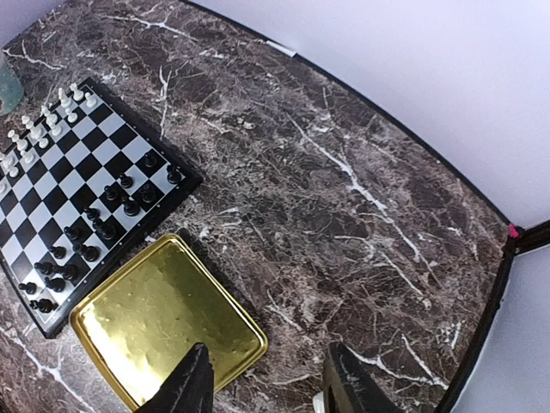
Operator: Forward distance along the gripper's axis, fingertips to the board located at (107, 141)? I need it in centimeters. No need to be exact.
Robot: 30
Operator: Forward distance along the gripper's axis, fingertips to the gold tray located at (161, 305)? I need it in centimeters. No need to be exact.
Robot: 17
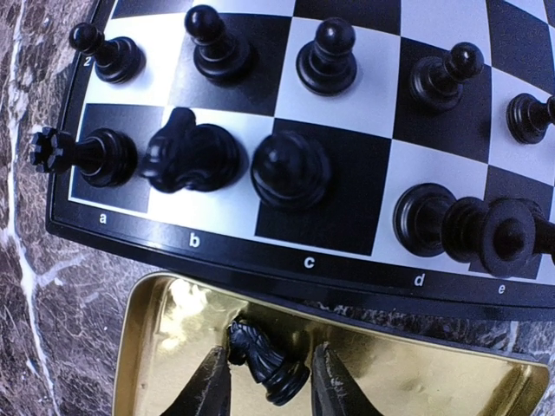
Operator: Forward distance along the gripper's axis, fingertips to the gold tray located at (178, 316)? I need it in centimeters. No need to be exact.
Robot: 1
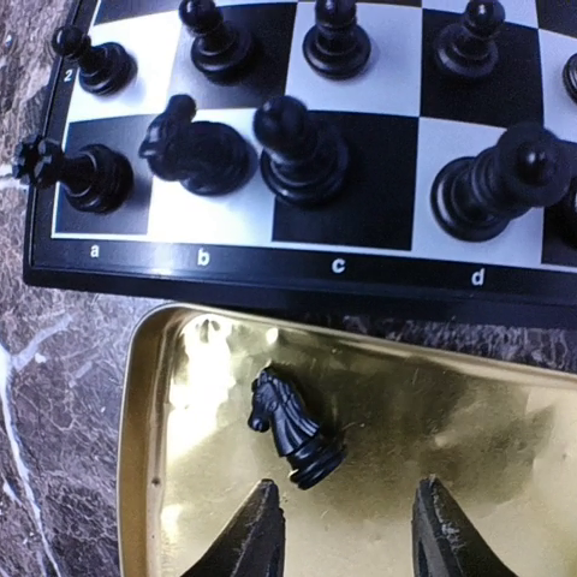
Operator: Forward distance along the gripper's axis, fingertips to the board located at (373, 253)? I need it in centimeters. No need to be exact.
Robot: 2
